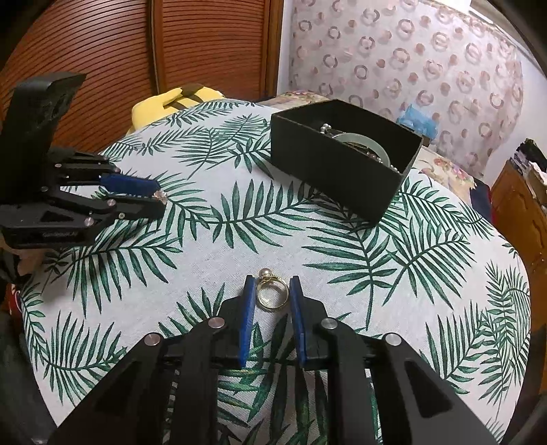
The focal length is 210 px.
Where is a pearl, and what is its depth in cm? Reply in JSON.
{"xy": [272, 291], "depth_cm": 13.0}
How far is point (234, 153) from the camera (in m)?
0.232
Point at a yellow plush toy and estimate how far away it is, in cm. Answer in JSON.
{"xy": [178, 99], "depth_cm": 54.9}
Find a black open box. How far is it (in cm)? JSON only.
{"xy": [328, 171], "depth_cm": 17.0}
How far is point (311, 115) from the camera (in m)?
0.215
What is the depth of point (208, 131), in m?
0.273
